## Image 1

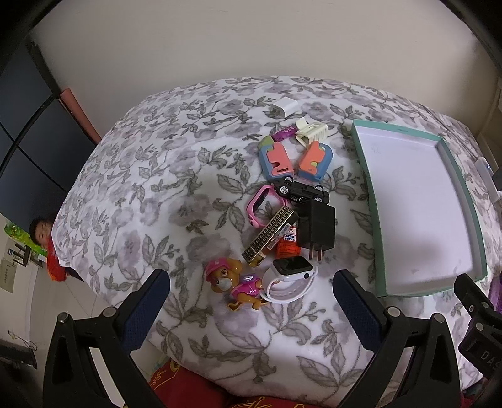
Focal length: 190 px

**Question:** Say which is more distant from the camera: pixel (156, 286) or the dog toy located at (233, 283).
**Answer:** My answer is the dog toy located at (233, 283).

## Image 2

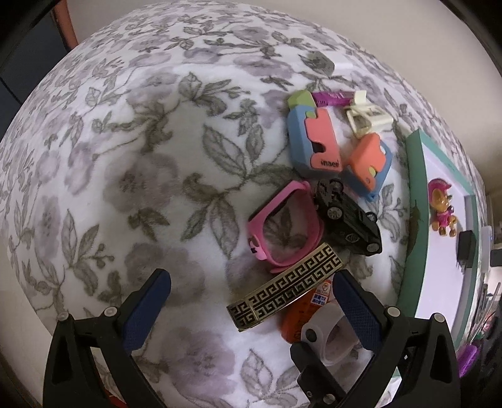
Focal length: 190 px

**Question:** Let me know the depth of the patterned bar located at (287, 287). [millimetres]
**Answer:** Estimated at 112 mm.

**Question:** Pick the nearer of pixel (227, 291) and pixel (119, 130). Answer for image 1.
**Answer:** That would be pixel (227, 291).

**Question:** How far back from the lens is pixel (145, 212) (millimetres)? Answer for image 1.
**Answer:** I'd say 309 mm.

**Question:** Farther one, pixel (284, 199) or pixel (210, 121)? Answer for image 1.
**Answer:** pixel (210, 121)

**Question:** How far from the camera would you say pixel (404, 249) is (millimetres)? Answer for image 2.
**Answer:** Roughly 154 mm.

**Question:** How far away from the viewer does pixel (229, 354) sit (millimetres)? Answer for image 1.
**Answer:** 182 mm from the camera.

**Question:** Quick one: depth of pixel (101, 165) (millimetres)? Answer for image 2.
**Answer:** Its depth is about 136 mm.

